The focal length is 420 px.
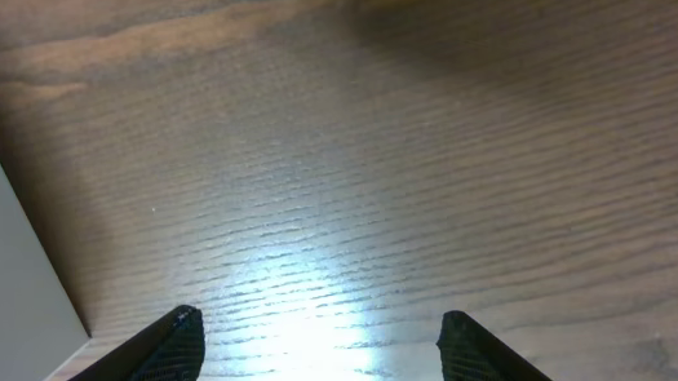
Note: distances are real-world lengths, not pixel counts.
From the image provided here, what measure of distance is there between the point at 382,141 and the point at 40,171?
0.581 feet

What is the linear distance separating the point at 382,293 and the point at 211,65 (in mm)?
139

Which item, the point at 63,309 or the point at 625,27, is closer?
the point at 625,27

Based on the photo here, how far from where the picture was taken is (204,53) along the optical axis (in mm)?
194

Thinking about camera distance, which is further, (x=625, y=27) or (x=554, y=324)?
(x=554, y=324)

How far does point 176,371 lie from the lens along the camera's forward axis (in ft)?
0.274

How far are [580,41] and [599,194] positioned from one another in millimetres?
69

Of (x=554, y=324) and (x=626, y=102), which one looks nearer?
(x=626, y=102)

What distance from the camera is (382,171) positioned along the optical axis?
200 mm

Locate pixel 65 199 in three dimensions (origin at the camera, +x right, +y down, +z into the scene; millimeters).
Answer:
(-144, 5, 212)

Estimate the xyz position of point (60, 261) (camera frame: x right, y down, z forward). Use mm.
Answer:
(-152, 39, 219)

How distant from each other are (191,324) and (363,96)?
0.432ft

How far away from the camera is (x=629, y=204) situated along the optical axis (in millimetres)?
196

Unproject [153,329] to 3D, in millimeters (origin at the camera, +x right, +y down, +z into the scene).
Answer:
(-37, 28, 82)

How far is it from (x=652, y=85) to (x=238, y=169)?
0.189 m

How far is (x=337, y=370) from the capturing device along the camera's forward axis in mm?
222

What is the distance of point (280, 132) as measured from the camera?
0.653ft

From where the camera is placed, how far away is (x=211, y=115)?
19.9 centimetres

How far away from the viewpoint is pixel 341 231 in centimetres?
20.7

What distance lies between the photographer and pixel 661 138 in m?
0.190

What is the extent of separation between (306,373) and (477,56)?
0.589 ft
